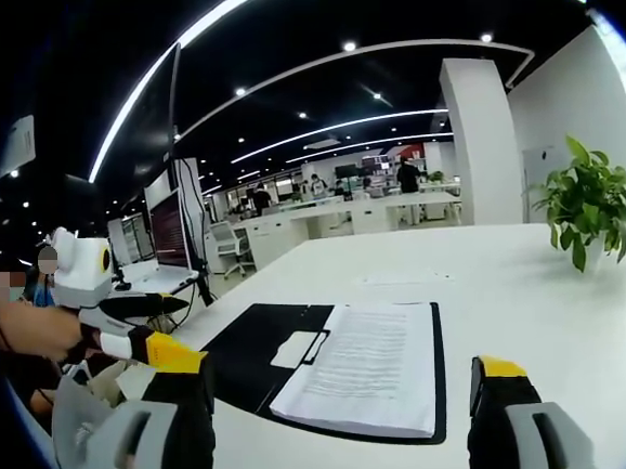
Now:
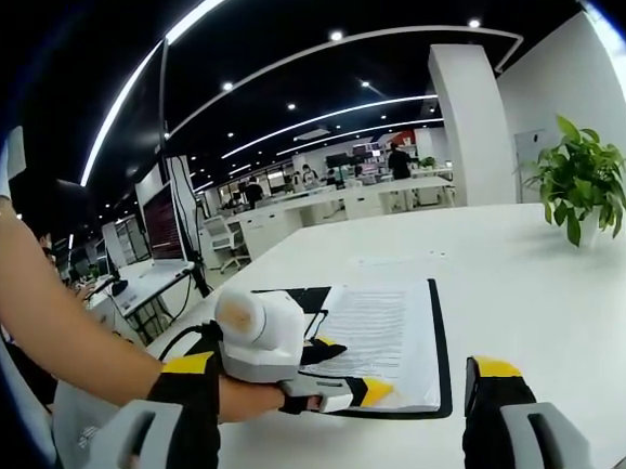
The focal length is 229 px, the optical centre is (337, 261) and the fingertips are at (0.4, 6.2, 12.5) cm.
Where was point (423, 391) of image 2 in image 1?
[419, 416]
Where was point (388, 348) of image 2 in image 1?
[387, 372]
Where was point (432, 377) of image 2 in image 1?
[429, 403]
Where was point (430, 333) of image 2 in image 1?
[430, 358]
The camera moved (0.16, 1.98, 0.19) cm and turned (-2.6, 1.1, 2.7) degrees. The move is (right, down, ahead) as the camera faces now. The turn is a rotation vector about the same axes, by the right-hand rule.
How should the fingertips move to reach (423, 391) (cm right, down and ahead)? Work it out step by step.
In image 1: (419, 416)
Lens distortion: too large to triangulate
Depth by eye ~ 21.5 cm
Right of the camera ~ 9.7 cm
Down from the camera ~ 14.6 cm
Offset = (right, down, depth) - fingertips = (9.7, 14.6, 21.5) - (0.4, 6.2, 12.5) = (9.3, 8.4, 9.0) cm
Would closing now pinch that exact spot? no
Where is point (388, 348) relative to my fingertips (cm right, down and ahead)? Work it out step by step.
In image 1: (387, 372)
Lens distortion: too large to triangulate
Depth by eye ~ 30.0 cm
Right of the camera ~ 7.1 cm
Down from the camera ~ 12.2 cm
Offset = (right, down, depth) - fingertips = (7.1, 12.2, 30.0) - (0.4, 6.2, 12.5) = (6.7, 6.0, 17.5) cm
Would closing now pinch that exact spot? no
